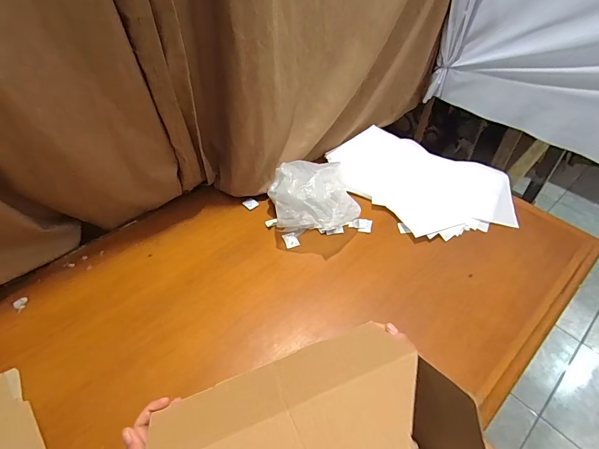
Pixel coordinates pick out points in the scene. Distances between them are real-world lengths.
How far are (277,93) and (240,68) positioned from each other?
10.7cm

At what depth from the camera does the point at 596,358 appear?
4.425ft

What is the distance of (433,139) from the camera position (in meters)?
1.912

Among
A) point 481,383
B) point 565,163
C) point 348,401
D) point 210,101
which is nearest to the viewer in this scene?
point 348,401

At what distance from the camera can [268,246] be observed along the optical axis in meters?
0.790

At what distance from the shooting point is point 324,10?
75.0 centimetres

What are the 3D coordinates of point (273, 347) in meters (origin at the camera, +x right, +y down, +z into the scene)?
(-0.046, 0.215, 0.626)

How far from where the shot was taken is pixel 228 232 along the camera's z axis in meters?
0.822

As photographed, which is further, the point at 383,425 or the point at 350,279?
the point at 350,279

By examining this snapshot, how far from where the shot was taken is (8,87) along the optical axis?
502mm

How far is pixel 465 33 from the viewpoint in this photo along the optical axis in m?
1.077

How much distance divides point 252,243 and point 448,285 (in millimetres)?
417

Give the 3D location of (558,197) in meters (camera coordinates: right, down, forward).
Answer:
(1.349, -0.142, 1.864)

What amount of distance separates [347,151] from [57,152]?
70.8cm

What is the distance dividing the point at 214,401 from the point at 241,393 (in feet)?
0.091

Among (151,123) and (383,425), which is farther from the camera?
(151,123)

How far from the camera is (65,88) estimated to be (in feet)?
1.837

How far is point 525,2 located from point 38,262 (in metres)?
1.339

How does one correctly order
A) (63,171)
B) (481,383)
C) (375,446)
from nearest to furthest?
(375,446) → (481,383) → (63,171)

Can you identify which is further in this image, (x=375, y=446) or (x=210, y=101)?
(x=210, y=101)

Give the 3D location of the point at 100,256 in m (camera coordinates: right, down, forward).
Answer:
(-0.425, 0.069, 0.767)

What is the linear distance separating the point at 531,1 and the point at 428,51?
0.895ft

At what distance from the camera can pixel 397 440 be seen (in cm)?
28.1
